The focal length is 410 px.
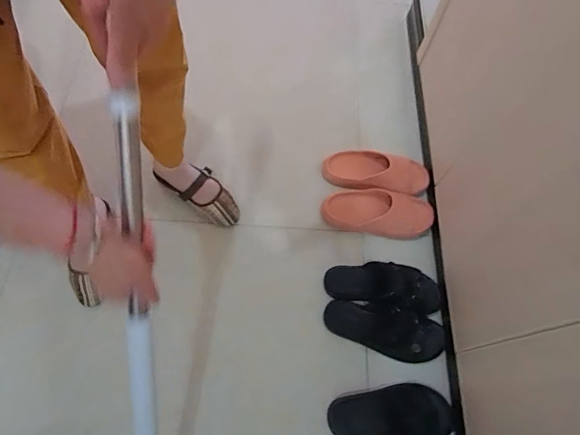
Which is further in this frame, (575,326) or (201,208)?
(201,208)

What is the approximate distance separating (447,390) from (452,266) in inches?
9.91

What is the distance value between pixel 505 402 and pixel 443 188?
416mm

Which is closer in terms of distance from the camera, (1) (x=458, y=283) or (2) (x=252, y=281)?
(1) (x=458, y=283)

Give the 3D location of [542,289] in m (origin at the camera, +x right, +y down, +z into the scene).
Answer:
(0.397, 0.114, 0.654)

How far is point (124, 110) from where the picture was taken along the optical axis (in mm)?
347

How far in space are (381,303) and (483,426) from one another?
268mm

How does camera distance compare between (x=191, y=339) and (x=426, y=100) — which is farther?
(x=426, y=100)

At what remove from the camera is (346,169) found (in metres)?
1.015

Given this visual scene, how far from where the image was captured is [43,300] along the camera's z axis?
878 millimetres

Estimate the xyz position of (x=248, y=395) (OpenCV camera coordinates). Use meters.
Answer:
(-0.087, 0.372, 0.845)

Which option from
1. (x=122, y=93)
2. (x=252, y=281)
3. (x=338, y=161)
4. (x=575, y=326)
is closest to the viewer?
(x=122, y=93)

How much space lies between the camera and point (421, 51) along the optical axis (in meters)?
1.032

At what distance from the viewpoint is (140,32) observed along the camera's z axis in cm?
31.1

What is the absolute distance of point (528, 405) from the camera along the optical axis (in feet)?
2.166

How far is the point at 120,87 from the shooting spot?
337mm

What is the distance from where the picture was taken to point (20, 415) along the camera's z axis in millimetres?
798

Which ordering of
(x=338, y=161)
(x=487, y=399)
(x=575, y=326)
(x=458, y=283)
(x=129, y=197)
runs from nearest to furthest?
(x=129, y=197) → (x=575, y=326) → (x=487, y=399) → (x=458, y=283) → (x=338, y=161)

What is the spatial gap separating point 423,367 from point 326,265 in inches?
11.31

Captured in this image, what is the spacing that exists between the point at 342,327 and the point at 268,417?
23.7cm

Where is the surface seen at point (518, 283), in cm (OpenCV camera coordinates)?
(38.3, 11.1, 69.7)

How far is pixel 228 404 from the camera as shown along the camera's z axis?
842mm

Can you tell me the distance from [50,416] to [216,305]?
0.402 metres
